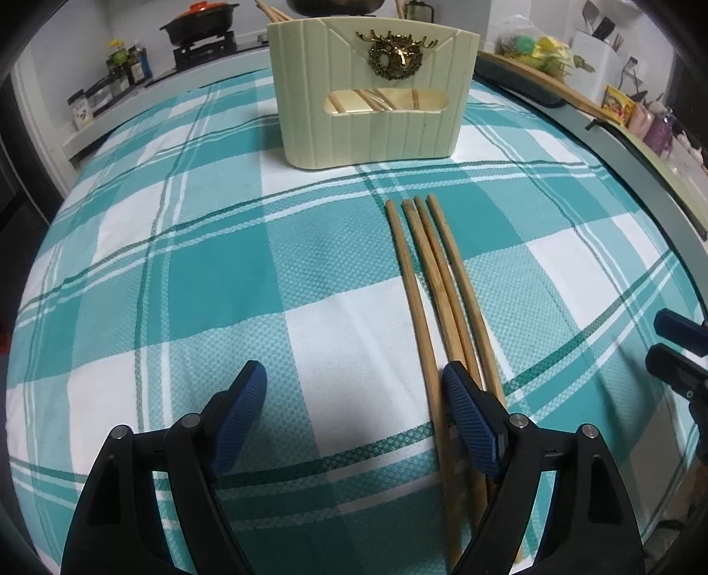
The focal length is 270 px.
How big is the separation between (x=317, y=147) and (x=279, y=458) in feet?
0.656

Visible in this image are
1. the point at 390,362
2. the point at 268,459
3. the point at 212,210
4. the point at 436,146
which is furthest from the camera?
the point at 436,146

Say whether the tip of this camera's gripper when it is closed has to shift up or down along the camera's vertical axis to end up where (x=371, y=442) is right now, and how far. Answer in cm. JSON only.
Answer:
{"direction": "down", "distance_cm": 2.9}

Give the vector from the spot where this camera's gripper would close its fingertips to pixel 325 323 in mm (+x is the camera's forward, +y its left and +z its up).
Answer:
(3, 13, 20)

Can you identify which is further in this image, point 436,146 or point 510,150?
point 510,150

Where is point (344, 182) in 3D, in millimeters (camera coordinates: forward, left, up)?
(192, 5, 82)

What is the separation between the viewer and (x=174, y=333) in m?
0.128

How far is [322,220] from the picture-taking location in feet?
0.559

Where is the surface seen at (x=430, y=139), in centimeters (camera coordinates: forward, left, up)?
(19.7, -6.6, 12.9)

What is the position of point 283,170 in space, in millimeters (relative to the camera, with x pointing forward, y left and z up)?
(203, 55, 100)

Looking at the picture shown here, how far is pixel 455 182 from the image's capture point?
19.8 centimetres

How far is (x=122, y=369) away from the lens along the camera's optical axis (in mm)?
114

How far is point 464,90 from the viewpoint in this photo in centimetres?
16.1

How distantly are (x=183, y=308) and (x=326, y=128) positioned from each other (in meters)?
0.155

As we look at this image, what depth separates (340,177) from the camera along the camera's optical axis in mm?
196

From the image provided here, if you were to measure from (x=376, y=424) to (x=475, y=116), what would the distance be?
0.371 meters

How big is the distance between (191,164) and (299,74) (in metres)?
0.154

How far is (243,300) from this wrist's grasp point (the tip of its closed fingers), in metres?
0.067

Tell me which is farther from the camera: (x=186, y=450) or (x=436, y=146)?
(x=436, y=146)

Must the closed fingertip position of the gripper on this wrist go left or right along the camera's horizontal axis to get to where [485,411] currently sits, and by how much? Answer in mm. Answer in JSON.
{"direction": "right", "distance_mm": 45}

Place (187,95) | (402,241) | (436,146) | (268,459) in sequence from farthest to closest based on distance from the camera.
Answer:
(187,95)
(436,146)
(402,241)
(268,459)

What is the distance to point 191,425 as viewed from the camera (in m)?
0.069

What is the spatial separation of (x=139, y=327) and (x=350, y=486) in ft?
0.481

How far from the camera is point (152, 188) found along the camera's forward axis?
20.4cm

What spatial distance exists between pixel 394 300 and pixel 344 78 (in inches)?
5.82

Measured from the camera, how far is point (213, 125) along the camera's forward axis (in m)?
0.271

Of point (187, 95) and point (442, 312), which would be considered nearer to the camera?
point (442, 312)
